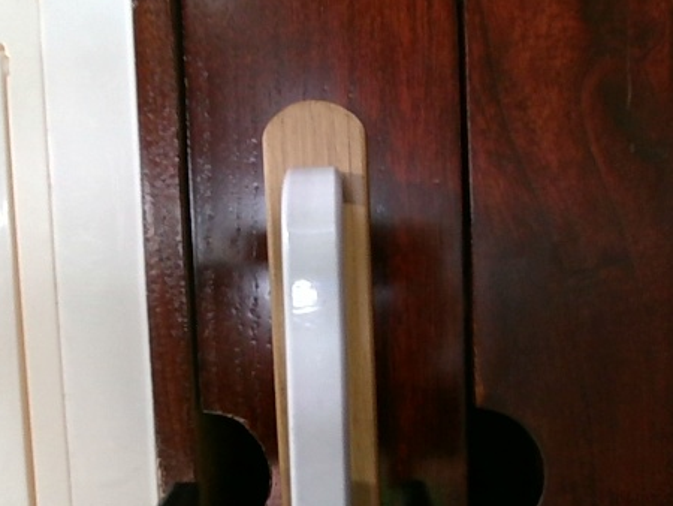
The dark half-round notch at (x=232, y=464) is at a depth of 7 inches.
The pale wood strip at (x=317, y=135) appears at a camera distance of 7 inches.
Depth-wise, of the spot at pixel (x=479, y=223) and the white loop handle at (x=311, y=375), the nearer is the white loop handle at (x=311, y=375).
